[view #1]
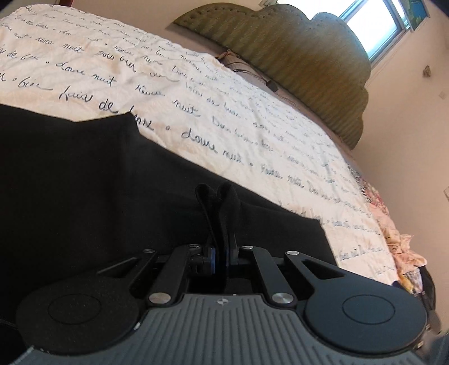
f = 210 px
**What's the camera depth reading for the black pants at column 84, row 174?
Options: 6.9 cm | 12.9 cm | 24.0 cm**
12.9 cm

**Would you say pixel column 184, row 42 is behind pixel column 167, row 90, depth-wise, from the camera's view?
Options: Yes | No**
Yes

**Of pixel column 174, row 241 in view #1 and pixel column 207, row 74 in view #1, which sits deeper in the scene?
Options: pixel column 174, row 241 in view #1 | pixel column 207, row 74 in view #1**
pixel column 207, row 74 in view #1

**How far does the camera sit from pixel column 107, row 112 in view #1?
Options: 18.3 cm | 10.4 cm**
18.3 cm

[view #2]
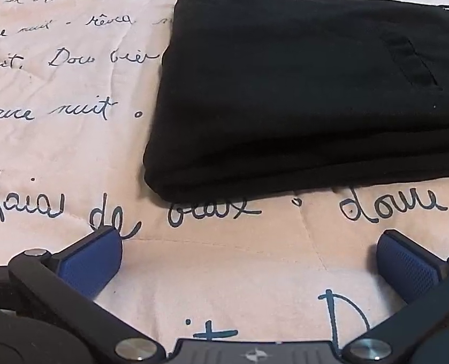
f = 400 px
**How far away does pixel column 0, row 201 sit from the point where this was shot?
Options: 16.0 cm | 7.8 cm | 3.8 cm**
16.0 cm

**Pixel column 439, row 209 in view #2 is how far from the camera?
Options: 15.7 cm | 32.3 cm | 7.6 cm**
15.7 cm

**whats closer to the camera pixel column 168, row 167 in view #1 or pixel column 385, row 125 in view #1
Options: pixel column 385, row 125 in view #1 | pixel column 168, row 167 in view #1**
pixel column 168, row 167 in view #1

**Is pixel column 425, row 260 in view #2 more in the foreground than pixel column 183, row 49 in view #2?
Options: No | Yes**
Yes

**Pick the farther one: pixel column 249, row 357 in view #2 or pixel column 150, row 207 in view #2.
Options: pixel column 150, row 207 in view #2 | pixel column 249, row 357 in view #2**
pixel column 150, row 207 in view #2

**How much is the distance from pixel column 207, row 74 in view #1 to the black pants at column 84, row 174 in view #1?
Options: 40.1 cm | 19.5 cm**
40.1 cm

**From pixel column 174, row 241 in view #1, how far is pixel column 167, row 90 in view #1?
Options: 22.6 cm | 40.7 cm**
22.6 cm

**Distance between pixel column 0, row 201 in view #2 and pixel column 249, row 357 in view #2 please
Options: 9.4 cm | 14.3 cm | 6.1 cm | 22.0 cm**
14.3 cm

